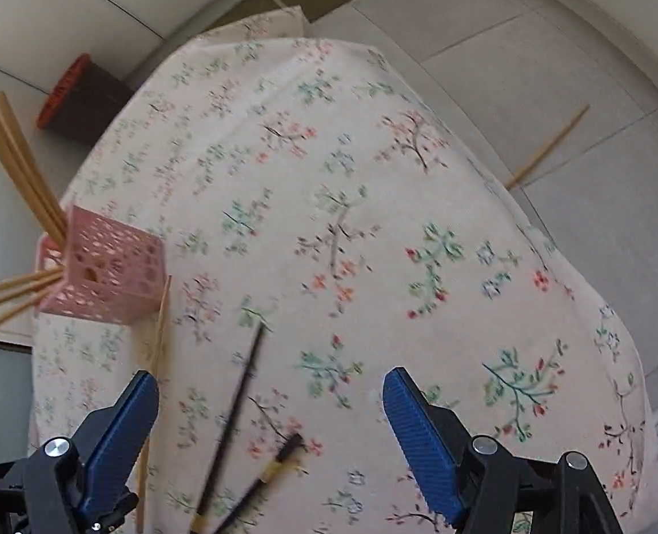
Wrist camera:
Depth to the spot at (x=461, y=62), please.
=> The camera is 20.2 in from the spot at (x=461, y=62).
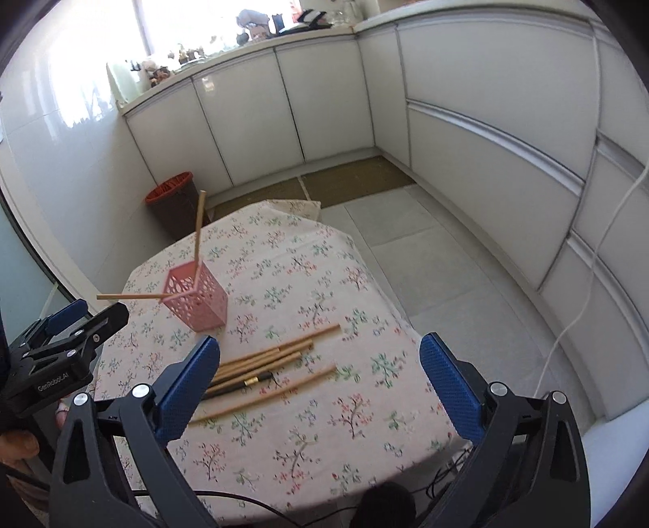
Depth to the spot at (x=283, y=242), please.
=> The camera is 20.6 in from the spot at (x=283, y=242).
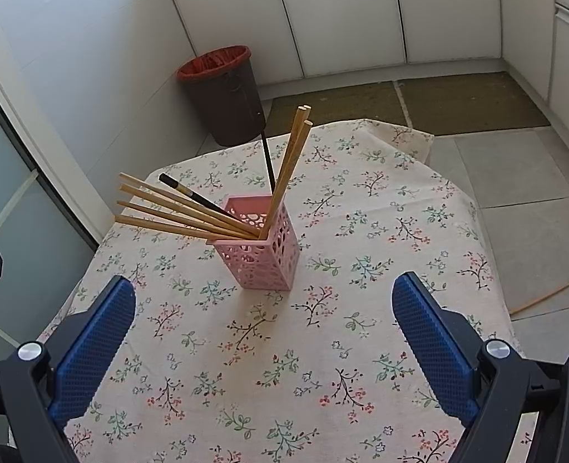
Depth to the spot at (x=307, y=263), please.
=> The camera is 17.6 in from the spot at (x=307, y=263).
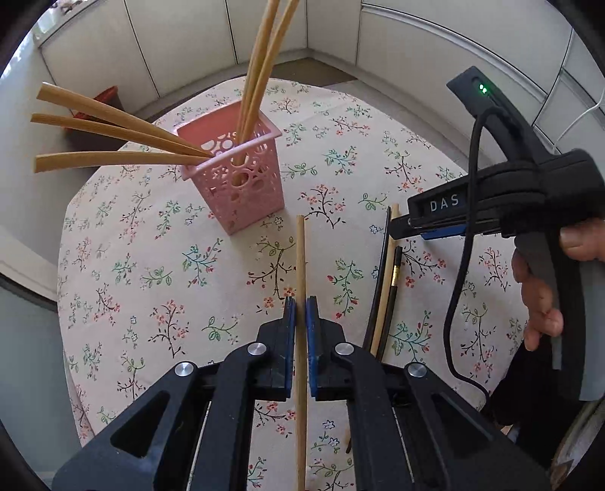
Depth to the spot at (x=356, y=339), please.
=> The camera is 7.4 in from the spot at (x=356, y=339).
